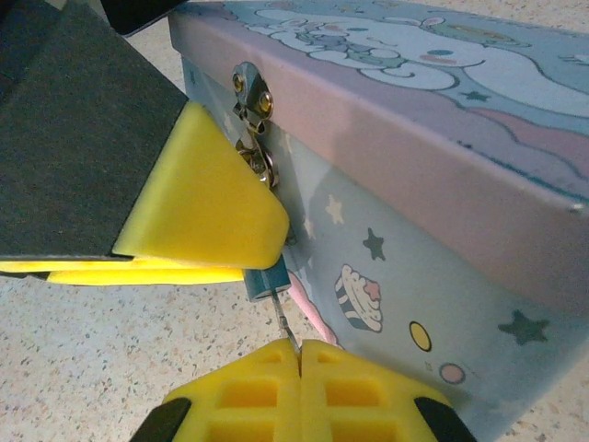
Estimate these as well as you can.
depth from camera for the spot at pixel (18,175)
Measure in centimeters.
It's about 6.2 centimeters away.
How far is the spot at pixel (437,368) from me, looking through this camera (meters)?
Somewhere near 0.068 meters.
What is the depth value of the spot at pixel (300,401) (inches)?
Roughly 2.5 inches.
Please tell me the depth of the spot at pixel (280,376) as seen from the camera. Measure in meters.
Depth: 0.072 meters.
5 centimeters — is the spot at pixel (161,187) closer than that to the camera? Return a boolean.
False
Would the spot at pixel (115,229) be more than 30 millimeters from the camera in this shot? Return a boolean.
True
